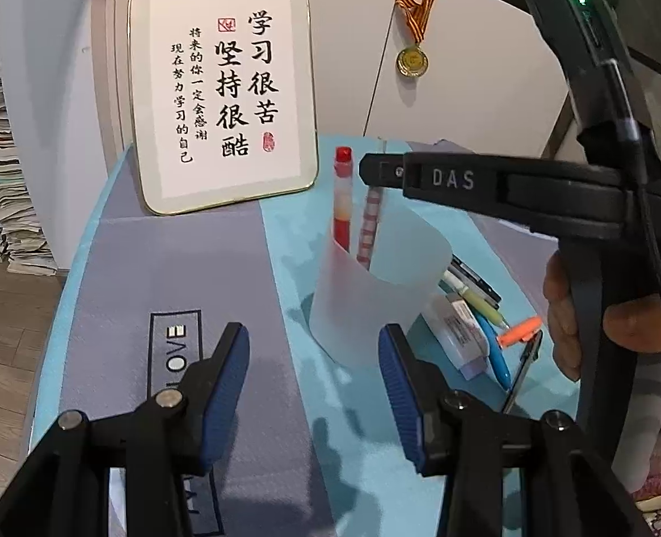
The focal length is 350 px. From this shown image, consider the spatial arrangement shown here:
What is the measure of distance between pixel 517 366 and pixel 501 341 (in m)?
0.028

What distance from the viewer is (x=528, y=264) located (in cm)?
37.2

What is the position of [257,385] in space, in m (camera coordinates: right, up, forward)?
(-0.048, -0.079, 0.219)

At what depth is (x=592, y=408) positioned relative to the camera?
0.103m

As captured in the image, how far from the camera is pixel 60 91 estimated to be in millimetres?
431

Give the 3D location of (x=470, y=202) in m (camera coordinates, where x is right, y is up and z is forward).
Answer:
(0.042, 0.019, 0.096)

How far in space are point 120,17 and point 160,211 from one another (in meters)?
0.458

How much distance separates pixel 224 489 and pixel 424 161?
0.639ft

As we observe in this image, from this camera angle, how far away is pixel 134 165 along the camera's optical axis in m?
0.358

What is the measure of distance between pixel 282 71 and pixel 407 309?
27.6 cm

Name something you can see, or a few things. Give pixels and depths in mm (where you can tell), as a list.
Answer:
- white eraser (456, 334): 260 mm
- orange clip (521, 330): 284 mm
- red-capped pen (342, 196)
- frosted white pen cup (377, 291): 186 mm
- framed calligraphy sign (223, 93): 298 mm
- red-and-white checked pen (370, 228): 206 mm

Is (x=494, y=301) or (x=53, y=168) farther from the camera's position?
(x=53, y=168)

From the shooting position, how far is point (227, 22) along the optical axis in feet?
0.886

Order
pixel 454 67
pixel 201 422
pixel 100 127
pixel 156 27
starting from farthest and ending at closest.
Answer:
1. pixel 454 67
2. pixel 100 127
3. pixel 156 27
4. pixel 201 422

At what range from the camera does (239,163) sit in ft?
1.089

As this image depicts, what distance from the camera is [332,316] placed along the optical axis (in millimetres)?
220

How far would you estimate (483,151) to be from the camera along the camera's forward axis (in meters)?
0.792

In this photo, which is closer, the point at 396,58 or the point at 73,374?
the point at 73,374
